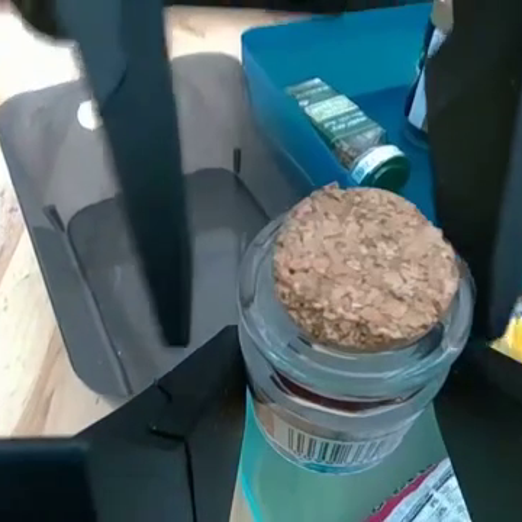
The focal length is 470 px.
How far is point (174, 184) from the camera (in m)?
0.065
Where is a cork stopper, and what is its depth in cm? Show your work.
Location: (364, 260)
Opposite edges: (275, 264), (459, 276)
Size in pixels = sqrt((459 - 275)^2 + (276 - 264)^2) = 184 px
Physical size: about 2.6 cm
Distance = focal length * physical size / size in pixels = 470 * 2.6 / 184 = 6.6 cm
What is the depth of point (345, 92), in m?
0.403
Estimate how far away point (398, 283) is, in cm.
6.5
